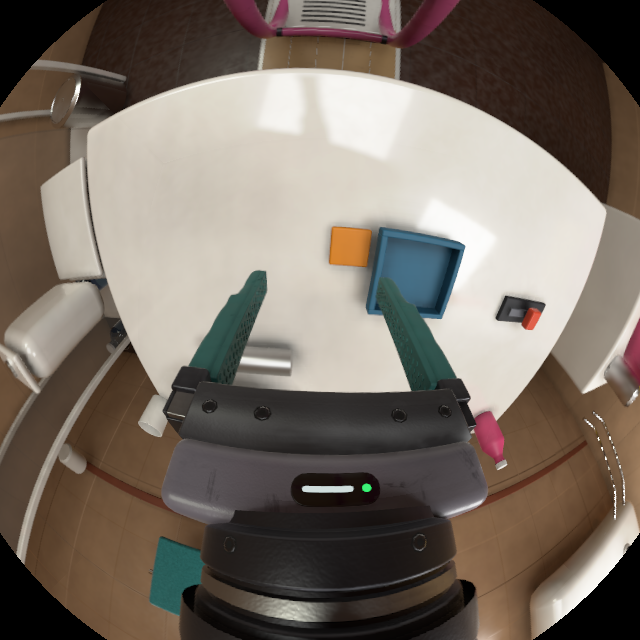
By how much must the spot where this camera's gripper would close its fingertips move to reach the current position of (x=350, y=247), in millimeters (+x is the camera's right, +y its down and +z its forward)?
(35, -62, 107)

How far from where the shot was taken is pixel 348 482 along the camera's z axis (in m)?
0.041

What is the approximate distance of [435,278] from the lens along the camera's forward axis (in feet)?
0.958

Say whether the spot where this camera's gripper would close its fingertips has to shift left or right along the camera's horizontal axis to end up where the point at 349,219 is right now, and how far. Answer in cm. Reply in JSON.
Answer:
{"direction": "right", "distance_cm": 3.4}

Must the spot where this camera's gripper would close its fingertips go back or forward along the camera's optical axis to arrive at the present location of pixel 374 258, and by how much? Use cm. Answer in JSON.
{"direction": "forward", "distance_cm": 10.9}

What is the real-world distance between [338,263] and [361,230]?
51mm

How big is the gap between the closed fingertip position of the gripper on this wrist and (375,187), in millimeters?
161

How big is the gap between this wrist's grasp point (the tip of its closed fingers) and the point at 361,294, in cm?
16.3

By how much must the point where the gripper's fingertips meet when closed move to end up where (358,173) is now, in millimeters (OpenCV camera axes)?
(42, -143, 62)

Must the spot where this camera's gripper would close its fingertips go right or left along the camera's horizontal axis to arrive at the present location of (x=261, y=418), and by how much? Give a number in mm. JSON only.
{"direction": "left", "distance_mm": 17}

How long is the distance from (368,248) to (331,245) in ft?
0.151

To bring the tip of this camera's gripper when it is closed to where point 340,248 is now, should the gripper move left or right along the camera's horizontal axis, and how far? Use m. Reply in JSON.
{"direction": "right", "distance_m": 0.023}

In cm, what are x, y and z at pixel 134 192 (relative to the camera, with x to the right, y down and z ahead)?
(-26.4, -18.2, 21.9)

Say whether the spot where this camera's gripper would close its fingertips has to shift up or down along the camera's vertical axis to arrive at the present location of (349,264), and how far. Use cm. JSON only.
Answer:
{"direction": "up", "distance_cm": 4.4}

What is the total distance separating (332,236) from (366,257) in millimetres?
51

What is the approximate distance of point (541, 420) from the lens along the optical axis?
1.066m

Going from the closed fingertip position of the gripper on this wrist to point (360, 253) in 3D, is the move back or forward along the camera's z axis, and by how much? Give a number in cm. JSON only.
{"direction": "forward", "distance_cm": 11.1}

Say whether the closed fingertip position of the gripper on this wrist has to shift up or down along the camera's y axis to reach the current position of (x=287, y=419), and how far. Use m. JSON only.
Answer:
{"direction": "down", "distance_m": 0.052}

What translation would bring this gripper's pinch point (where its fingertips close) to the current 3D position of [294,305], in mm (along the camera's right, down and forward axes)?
(-38, 6, 163)

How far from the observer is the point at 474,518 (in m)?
0.653
